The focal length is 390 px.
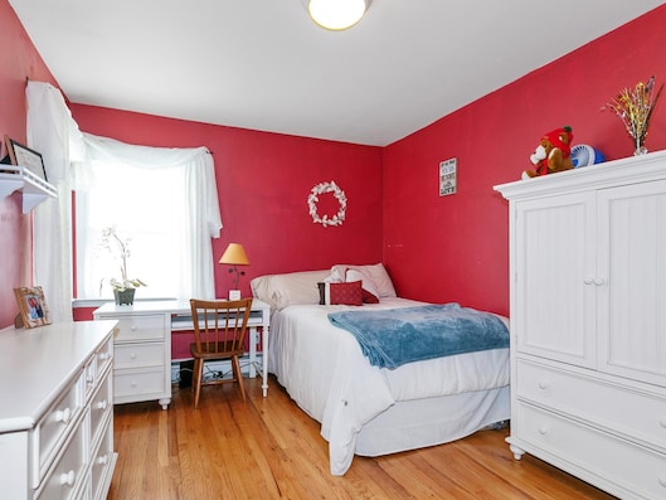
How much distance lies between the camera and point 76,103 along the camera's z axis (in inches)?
128

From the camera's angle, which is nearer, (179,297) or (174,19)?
(174,19)

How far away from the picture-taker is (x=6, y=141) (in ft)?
5.70

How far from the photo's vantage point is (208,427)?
258cm

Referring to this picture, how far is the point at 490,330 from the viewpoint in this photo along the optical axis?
2547mm

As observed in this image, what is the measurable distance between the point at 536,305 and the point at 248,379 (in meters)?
2.54

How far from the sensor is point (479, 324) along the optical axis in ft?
8.37

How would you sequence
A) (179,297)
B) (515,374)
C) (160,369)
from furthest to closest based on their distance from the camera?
1. (179,297)
2. (160,369)
3. (515,374)

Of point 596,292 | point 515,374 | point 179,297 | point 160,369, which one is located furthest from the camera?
point 179,297

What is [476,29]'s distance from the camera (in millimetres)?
2289

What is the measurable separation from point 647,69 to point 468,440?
2356mm

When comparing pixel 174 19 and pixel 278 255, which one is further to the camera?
pixel 278 255

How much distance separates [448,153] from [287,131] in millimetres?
1593

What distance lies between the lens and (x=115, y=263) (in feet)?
11.1

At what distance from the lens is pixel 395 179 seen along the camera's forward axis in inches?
173

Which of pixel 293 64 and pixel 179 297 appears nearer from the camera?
pixel 293 64

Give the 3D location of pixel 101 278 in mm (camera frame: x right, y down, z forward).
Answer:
(-2030, 254, 3325)

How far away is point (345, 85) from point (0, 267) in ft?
8.00

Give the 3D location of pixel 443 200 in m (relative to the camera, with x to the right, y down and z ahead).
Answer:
(1.01, -0.45, 3.68)

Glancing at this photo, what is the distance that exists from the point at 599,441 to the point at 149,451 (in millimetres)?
2369

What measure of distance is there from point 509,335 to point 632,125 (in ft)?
4.37

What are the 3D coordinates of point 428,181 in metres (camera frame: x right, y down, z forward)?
(0.92, -0.66, 3.88)

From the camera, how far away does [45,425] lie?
0.98 meters
